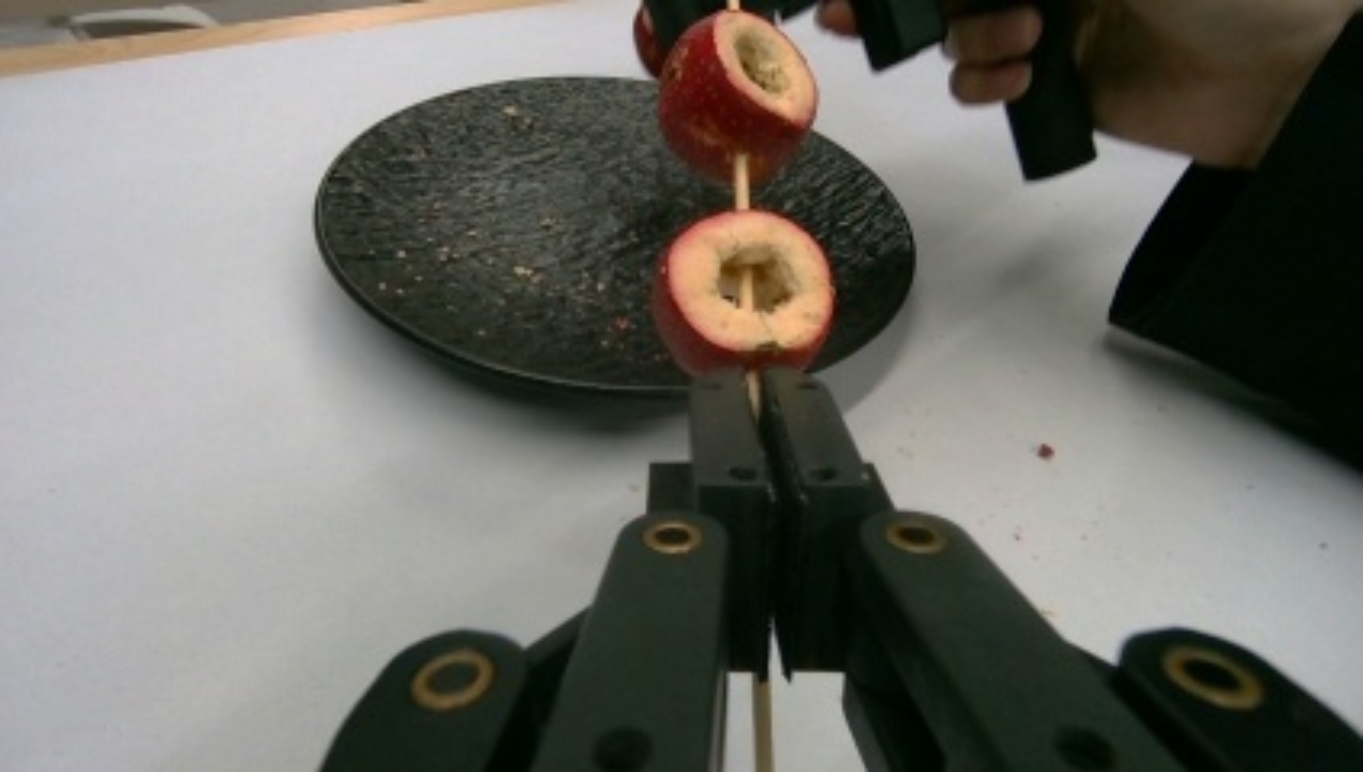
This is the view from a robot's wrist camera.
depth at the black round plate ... 0.25 meters
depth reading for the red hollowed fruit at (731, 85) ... 0.14 meters
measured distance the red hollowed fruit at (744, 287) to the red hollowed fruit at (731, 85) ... 0.04 meters
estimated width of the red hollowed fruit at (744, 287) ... 0.04 meters
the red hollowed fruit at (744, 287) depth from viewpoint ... 0.14 meters
